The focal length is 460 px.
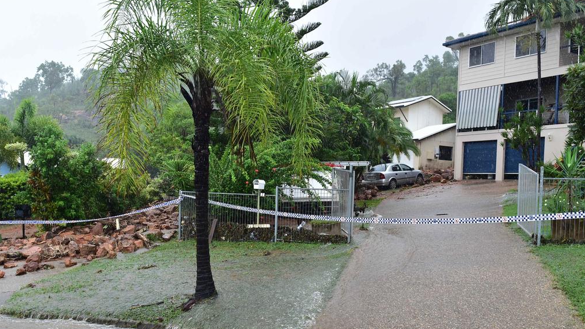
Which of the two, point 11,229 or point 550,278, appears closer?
point 550,278

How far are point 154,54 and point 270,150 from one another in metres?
5.94

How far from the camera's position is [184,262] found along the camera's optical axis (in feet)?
31.8

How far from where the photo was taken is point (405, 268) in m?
8.72

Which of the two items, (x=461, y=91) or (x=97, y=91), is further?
(x=461, y=91)

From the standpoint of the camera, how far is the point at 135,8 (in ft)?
21.0

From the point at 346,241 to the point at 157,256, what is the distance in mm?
4463

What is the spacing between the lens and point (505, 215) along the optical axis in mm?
14244

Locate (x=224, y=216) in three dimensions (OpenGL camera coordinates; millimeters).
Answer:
(-1784, -1368, -11964)

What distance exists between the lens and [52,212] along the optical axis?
14.2 m

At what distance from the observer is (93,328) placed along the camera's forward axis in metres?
6.48

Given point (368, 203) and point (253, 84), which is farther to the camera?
point (368, 203)

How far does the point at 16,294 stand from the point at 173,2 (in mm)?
5807

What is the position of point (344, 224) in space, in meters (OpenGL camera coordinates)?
(1.30, -1.51, -11.67)

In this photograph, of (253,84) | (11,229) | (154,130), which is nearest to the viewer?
(253,84)

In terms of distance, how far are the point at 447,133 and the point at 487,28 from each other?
13381 millimetres

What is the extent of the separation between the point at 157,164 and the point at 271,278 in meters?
10.8

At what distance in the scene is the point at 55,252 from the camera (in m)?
10.8

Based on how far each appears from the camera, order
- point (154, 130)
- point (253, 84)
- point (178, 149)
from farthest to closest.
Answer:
point (178, 149), point (154, 130), point (253, 84)

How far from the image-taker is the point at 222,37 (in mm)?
6223

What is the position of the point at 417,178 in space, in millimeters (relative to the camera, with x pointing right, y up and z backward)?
(7459, -820, -27869)

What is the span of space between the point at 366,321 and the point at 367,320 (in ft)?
0.14

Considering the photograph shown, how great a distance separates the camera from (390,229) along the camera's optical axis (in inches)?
524
